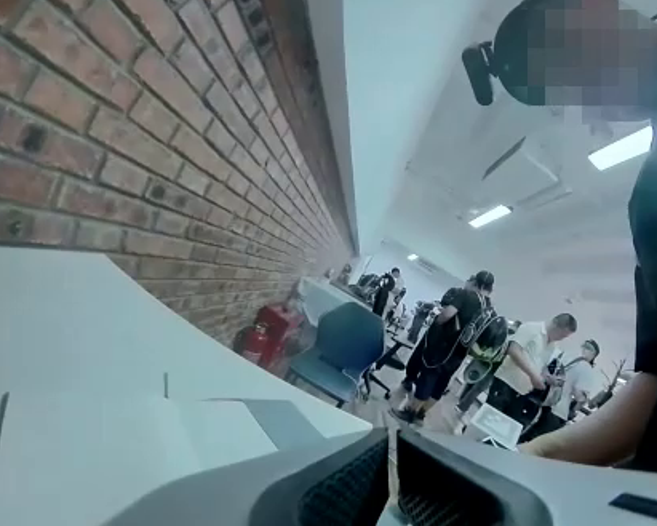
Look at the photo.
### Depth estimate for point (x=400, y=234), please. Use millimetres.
about 4535 millimetres

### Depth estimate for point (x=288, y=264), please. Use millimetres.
about 1577 millimetres

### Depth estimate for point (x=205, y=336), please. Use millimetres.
about 365 millimetres

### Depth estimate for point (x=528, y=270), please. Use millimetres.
about 3786 millimetres

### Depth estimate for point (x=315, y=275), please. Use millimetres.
about 2449 millimetres

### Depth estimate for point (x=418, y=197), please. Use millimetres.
about 4531 millimetres

